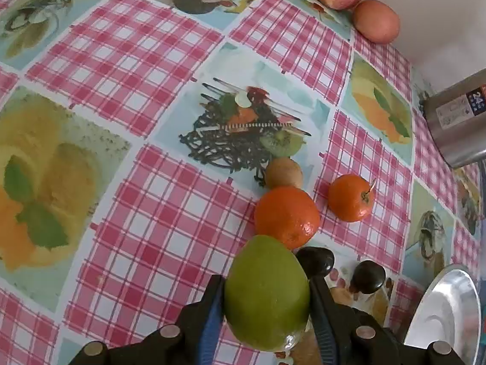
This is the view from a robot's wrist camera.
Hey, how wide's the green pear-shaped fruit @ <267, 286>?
0.034 m
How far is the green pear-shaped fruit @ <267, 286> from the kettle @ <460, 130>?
0.363 m
